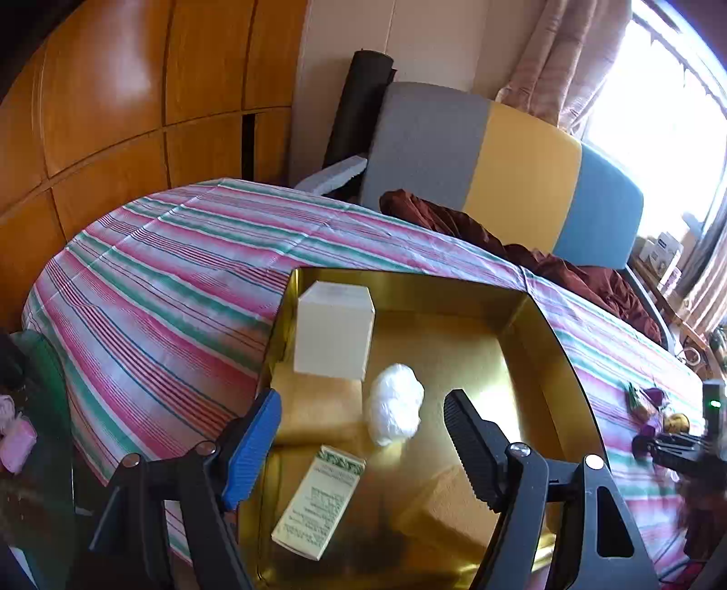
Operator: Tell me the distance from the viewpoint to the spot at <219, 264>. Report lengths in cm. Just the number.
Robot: 33.3
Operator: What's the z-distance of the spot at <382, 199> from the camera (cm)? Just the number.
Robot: 55.5
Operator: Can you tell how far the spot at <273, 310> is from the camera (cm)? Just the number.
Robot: 28.8
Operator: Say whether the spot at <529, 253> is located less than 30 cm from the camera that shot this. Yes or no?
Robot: no
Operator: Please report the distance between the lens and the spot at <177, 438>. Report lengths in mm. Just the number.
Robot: 171
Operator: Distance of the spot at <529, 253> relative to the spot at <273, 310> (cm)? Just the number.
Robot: 46.8
